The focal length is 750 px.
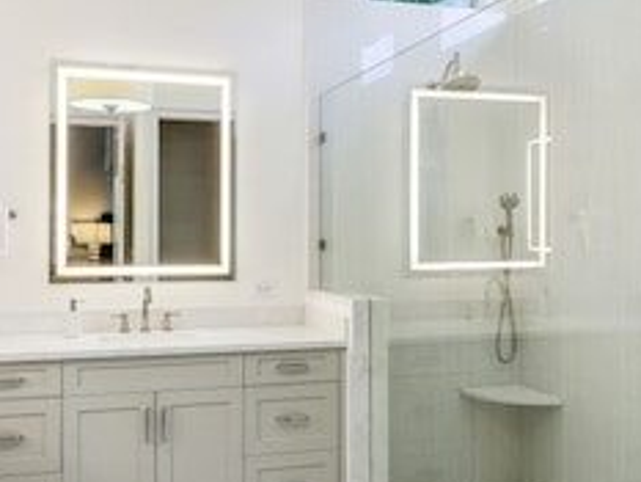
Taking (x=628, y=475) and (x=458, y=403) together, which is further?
(x=458, y=403)

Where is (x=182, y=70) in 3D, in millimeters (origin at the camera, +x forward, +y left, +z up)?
(3642, 691, 843)

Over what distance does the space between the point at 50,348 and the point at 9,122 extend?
1.10 m

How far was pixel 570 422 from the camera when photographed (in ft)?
9.80

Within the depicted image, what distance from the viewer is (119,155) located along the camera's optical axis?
356 cm

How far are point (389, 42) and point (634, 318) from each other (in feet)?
6.62

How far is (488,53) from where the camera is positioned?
3151 mm

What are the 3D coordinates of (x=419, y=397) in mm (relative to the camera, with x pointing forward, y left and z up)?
(3410, -426, -698)

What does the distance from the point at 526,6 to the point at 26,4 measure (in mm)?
2212

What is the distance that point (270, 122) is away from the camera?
150 inches

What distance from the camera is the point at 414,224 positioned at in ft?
11.1

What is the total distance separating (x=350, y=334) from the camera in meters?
3.37

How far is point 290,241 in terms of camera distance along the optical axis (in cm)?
385

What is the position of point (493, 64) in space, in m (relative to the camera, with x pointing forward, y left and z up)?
(3.12, -0.69, 0.72)

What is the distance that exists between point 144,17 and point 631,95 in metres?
2.26

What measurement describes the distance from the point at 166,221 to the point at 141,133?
0.45 m

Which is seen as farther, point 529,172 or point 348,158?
point 348,158

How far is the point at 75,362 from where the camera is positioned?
3.00m

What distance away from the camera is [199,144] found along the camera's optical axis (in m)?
3.68

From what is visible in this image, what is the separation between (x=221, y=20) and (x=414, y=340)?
5.96ft
